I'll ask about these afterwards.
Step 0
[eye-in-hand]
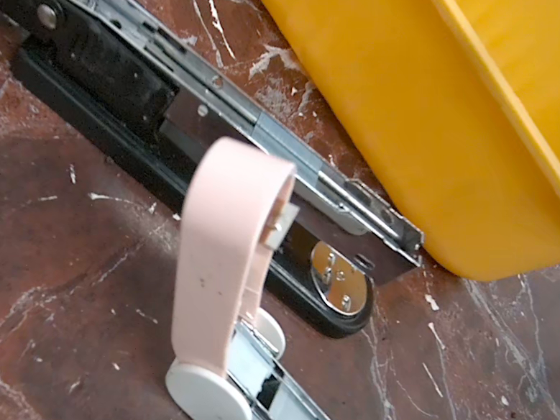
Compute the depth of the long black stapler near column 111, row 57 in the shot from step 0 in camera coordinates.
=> 14.1 centimeters.
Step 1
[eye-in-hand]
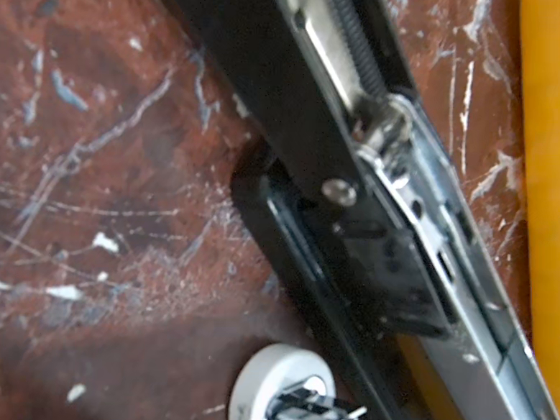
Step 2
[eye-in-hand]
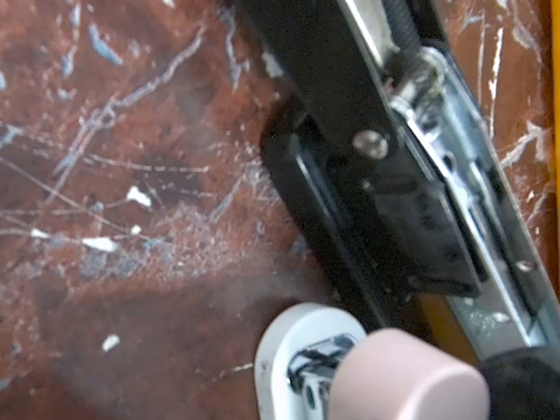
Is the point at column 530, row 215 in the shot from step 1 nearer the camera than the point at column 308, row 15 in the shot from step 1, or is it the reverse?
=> The point at column 308, row 15 in the shot from step 1.
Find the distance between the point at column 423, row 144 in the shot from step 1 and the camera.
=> 10.3 centimeters.
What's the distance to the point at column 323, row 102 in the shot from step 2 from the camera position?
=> 9.5 centimeters.
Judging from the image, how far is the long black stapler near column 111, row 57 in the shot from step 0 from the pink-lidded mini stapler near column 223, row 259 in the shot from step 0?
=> 7.9 centimeters.
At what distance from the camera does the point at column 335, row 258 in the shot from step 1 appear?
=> 10.7 centimeters.
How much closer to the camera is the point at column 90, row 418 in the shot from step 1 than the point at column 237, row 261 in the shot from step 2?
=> 2.5 centimeters.
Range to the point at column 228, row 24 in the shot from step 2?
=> 10.2 centimeters.
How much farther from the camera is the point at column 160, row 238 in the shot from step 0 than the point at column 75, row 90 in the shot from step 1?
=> 7.8 centimeters.
